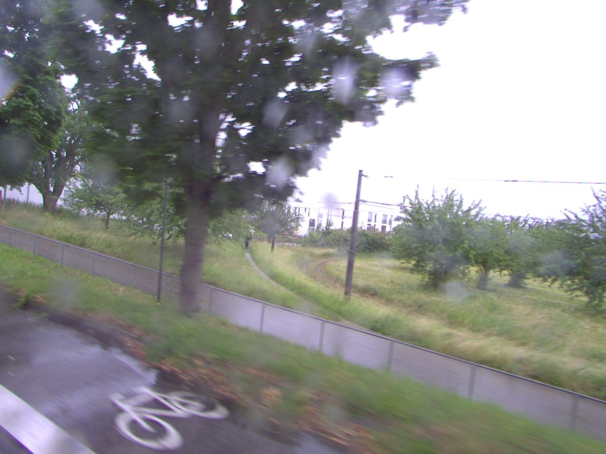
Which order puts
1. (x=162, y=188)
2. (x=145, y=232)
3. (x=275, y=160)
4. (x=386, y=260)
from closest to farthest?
(x=275, y=160), (x=162, y=188), (x=145, y=232), (x=386, y=260)

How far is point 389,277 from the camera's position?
34.1 m

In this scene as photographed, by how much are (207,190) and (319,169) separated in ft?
6.92

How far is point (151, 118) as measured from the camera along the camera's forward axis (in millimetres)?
4926

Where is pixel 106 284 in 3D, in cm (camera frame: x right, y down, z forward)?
(-776, 219, 1431)

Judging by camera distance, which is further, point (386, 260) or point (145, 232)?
point (386, 260)

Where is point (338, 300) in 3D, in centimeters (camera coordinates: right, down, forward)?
(169, 341, 1806)

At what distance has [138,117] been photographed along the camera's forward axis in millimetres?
4934

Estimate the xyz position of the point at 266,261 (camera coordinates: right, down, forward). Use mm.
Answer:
(-2798, 2501, 28022)

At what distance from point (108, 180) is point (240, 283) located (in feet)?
38.6

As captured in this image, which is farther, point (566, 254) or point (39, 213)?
point (39, 213)

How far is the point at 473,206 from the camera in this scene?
25160mm

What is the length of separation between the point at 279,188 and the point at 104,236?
1985 cm

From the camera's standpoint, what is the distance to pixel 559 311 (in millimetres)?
19880

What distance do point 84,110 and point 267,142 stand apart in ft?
12.4

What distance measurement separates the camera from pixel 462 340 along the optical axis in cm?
1331

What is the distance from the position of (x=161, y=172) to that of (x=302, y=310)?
11.3 meters

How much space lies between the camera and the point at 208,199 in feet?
21.4

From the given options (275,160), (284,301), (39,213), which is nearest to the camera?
(275,160)

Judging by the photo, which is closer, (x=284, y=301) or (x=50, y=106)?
(x=50, y=106)

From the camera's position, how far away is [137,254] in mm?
20138

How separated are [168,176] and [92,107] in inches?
70.1

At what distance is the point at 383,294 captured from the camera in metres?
24.9
